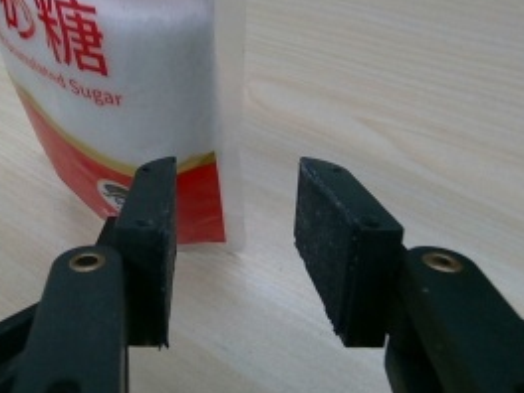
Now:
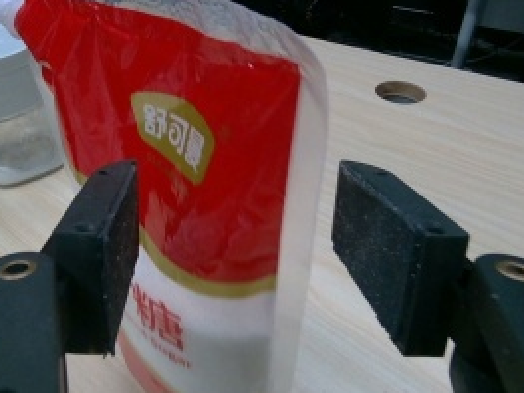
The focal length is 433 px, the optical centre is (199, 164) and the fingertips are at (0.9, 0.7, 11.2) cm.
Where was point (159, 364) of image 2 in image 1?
[84, 121]
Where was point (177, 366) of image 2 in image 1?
[106, 109]
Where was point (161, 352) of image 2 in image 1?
[83, 96]
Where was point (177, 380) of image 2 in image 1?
[109, 139]
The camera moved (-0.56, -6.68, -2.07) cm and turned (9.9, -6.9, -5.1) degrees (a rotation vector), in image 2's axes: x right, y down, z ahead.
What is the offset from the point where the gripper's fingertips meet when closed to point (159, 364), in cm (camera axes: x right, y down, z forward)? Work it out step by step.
Match in image 1: (84, 121)
Lens distortion: small
Without the rotation = (84, 121) rotated by (-9.9, 6.9, 5.1) degrees = (140, 189)
Disparity in y = 189 − 364 = -175 px
Pixels from centre = 189 − 164 = 25 px
Depth = (focal length × move down − pixels from centre × move ahead) / disparity = (433 × (-6.68) − 25 × (-2.07)) / (-175) = (-2892.44 − (-51.75)) / (-175) = -2840.69 / (-175) = 16.2 cm
Right of the camera = (x − centre x) × depth / focal length = (159 − 199) × 16.2 / 433 = -1.5 cm
Down from the camera = (y − centre y) × depth / focal length = (364 − 164) × 16.2 / 433 = 7.5 cm
From the fingertips = (right, down, depth) − fingertips = (-1.5, 7.5, 16.2) − (0.9, 0.7, 11.2) = (-2.4, 6.8, 5.0) cm
Between the fingers? no
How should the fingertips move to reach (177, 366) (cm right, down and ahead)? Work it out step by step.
Match in image 1: (106, 109)
Lens distortion: small
Without the rotation = (106, 109) rotated by (-9.9, 6.9, 5.1) degrees = (162, 179)
Disparity in y = 179 − 366 = -187 px
Pixels from centre = 179 − 164 = 15 px
Depth = (focal length × move down − pixels from centre × move ahead) / disparity = (433 × (-6.68) − 15 × (-2.07)) / (-187) = (-2892.44 − (-31.05)) / (-187) = -2861.39 / (-187) = 15.3 cm
Right of the camera = (x − centre x) × depth / focal length = (177 − 199) × 15.3 / 433 = -0.8 cm
Down from the camera = (y − centre y) × depth / focal length = (366 − 164) × 15.3 / 433 = 7.1 cm
From the fingertips = (right, down, depth) − fingertips = (-0.8, 7.1, 15.3) − (0.9, 0.7, 11.2) = (-1.7, 6.4, 4.1) cm
Between the fingers? no
